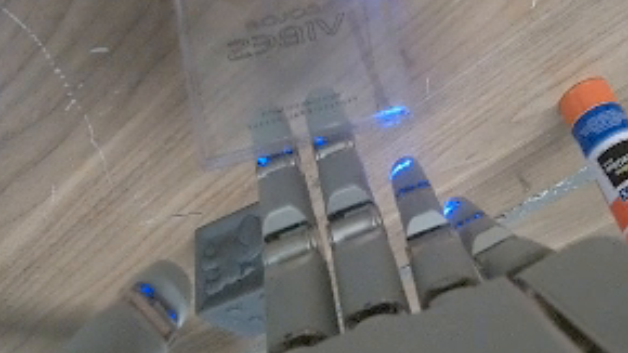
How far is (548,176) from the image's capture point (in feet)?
1.051

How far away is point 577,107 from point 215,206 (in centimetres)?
21.1

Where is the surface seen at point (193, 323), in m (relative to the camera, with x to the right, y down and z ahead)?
(-0.102, 0.118, 0.429)

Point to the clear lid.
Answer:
(291, 50)

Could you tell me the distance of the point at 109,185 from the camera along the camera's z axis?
269 millimetres

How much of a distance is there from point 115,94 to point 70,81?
0.017 meters

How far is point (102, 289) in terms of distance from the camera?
35.5cm

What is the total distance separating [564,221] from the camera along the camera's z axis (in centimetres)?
37.7

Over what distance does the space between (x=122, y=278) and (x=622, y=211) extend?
12.22 inches

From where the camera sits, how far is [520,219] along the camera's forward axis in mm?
364

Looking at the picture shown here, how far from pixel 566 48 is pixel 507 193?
12.3 cm

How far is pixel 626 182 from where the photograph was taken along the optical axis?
8.56 inches

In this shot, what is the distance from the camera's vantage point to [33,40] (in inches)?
7.75

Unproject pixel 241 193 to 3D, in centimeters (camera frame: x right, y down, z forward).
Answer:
(-4.1, 1.0, 29.0)

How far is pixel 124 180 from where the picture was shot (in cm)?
26.8
